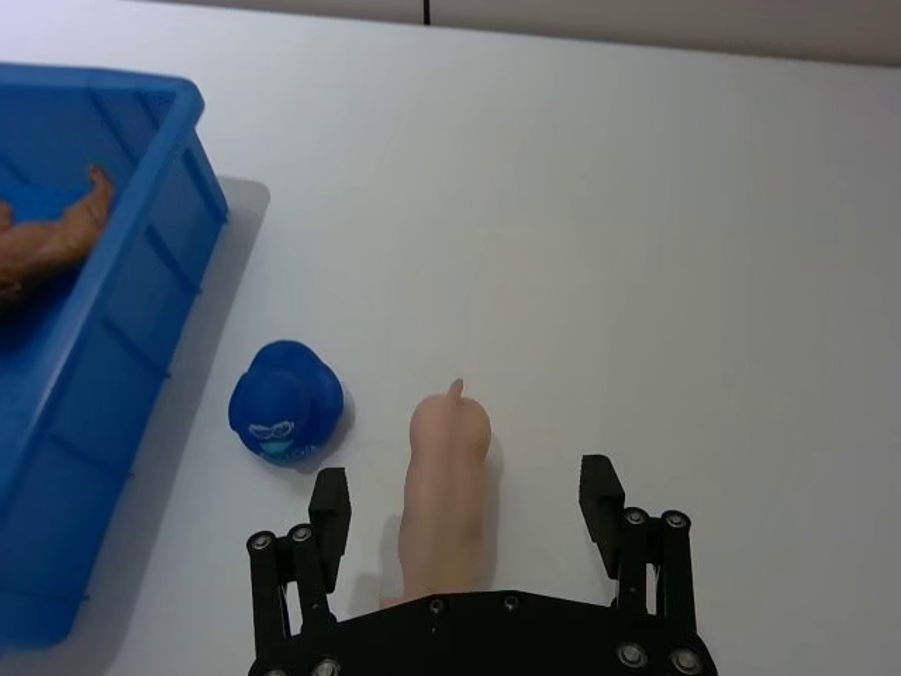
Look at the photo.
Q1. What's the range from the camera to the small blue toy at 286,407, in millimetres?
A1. 206

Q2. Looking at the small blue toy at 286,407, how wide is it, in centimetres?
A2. 4.2

